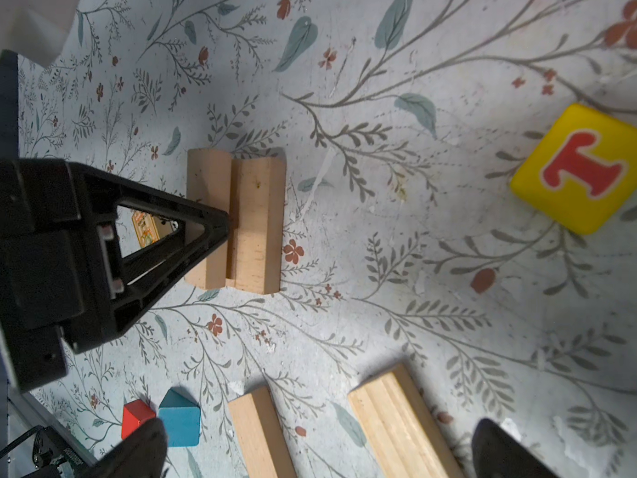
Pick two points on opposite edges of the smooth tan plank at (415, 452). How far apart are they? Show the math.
Actual span: about 3.1 cm
Opposite edges: (382, 469), (443, 439)
Span in the image = sqrt((443 - 382)^2 + (469 - 439)^2) = 68 px
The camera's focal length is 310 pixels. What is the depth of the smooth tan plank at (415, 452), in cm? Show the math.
Distance from the camera = focal length * actual span / span in the image = 310 * 3.1 / 68 = 14.1 cm
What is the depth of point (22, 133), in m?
0.47
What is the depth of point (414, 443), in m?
0.13
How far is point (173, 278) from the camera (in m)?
0.15
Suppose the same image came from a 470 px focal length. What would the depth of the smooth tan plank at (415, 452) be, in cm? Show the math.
Distance from the camera = focal length * actual span / span in the image = 470 * 3.1 / 68 = 21.4 cm
